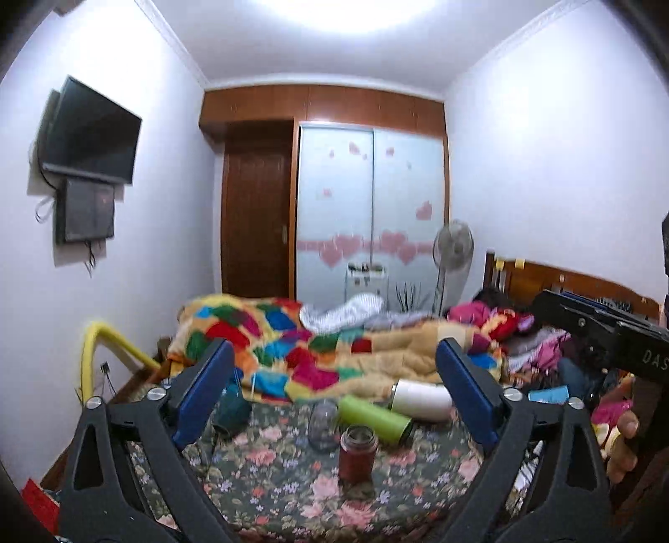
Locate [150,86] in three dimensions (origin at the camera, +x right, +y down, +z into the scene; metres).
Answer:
(-1.323, -1.306, 1.114)

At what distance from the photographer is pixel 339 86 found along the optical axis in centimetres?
216.2

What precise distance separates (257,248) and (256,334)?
6.904 ft

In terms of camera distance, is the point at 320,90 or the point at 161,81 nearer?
the point at 161,81

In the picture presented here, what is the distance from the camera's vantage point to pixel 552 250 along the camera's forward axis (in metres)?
1.115

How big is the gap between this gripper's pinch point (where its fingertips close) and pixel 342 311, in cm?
122.1

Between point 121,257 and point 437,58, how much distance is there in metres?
2.871

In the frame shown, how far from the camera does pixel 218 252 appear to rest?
296.3cm

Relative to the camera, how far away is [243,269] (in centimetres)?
302.7

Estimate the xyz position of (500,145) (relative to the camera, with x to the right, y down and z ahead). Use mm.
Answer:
(1268, -948, 1515)

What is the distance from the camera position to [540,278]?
3.850ft

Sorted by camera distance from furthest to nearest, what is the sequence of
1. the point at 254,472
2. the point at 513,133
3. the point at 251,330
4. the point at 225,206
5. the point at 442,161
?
the point at 225,206 > the point at 442,161 > the point at 513,133 > the point at 251,330 > the point at 254,472

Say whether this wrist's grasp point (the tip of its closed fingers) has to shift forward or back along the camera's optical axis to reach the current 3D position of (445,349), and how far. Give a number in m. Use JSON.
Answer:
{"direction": "back", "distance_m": 0.020}

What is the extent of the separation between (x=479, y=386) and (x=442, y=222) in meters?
2.687

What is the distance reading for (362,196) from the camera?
2.406 metres

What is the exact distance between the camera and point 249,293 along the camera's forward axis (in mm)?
3071

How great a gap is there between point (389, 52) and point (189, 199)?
2319mm

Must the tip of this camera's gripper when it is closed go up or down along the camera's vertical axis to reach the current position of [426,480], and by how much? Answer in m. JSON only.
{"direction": "down", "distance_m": 0.356}

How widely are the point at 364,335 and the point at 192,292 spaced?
2.026m

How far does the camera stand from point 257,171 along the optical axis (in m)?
2.868

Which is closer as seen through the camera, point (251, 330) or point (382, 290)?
point (251, 330)

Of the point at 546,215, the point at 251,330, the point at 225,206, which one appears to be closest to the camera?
the point at 251,330

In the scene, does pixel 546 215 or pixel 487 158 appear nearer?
pixel 546 215

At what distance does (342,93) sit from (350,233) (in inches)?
57.98

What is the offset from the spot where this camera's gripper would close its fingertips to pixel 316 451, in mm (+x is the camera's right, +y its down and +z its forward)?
(-39, 333, 291)

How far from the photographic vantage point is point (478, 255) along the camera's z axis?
6.525 feet

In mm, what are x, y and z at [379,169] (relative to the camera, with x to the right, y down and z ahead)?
(430, -973, 2371)
